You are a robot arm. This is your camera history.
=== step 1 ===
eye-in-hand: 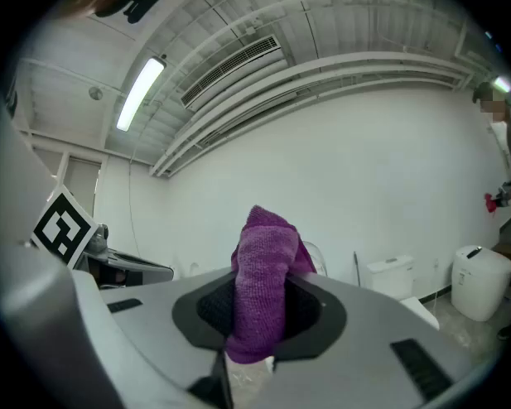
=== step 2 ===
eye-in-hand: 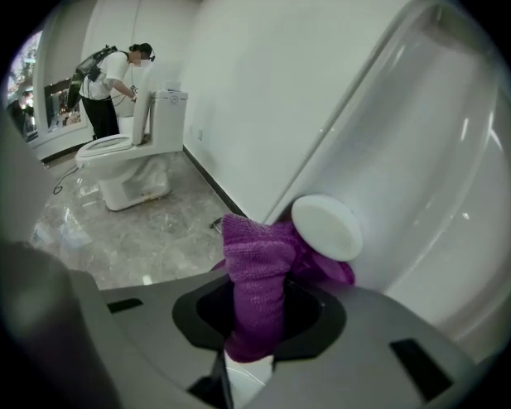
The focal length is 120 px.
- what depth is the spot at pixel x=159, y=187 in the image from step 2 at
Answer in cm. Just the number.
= 81.8
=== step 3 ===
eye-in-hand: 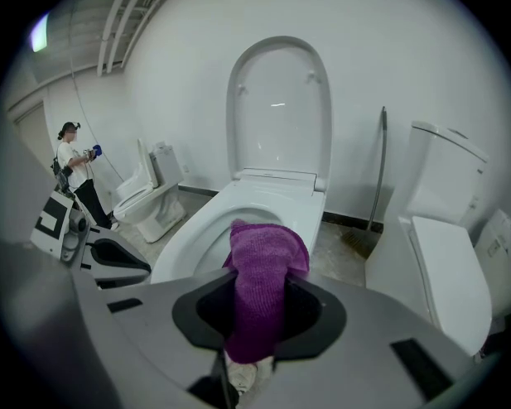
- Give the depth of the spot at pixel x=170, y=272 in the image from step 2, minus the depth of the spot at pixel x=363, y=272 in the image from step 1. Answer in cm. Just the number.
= -36.9
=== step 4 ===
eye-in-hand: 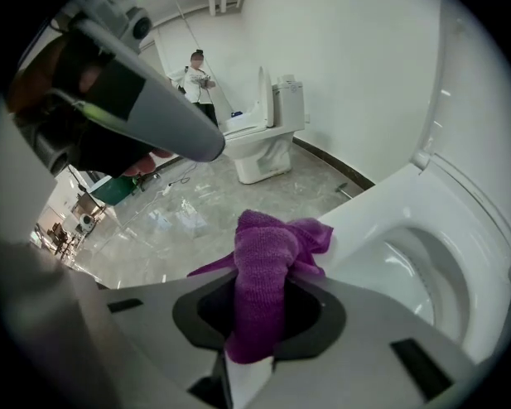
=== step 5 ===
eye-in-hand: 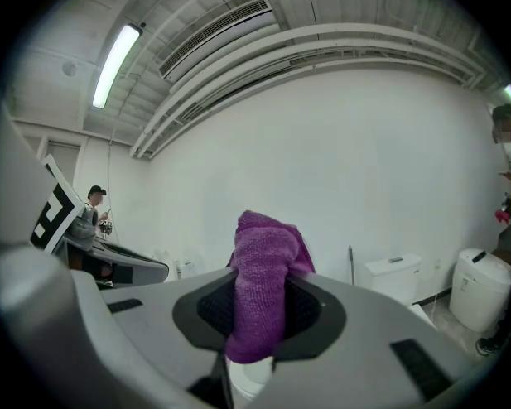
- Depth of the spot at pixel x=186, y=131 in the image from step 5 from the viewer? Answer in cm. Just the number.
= 178.1
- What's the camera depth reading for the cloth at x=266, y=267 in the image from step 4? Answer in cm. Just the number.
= 7.7
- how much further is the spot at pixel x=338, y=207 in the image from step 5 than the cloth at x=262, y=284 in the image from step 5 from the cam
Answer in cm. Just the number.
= 81.9
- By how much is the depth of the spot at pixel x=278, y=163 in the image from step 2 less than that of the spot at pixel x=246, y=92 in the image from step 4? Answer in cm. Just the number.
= 134.3
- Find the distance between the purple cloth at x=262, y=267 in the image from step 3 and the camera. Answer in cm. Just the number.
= 7.4
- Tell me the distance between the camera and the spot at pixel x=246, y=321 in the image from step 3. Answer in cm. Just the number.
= 6.8
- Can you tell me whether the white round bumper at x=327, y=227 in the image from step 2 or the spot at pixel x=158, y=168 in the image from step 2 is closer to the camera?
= white round bumper at x=327, y=227 in the image from step 2
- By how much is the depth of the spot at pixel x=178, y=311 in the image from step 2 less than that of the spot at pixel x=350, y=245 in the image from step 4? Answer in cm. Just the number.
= 8.2
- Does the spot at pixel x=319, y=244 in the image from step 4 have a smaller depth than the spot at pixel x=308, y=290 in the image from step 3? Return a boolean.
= false
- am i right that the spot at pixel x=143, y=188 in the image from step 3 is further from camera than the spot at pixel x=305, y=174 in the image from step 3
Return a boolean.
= true
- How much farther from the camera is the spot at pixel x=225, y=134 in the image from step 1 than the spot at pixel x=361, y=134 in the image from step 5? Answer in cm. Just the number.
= 99.1
